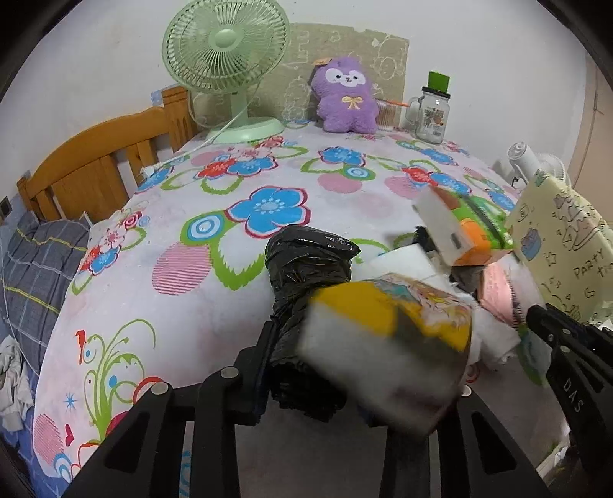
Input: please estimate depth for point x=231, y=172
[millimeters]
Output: 291 mm
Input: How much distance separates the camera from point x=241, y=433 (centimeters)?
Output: 9.5 cm
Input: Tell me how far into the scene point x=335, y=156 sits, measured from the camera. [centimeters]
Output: 33.1 cm
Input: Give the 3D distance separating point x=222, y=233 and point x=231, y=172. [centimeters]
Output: 13.6 cm
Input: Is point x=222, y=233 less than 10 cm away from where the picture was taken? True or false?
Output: false
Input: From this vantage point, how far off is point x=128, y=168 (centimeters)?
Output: 51.3 cm
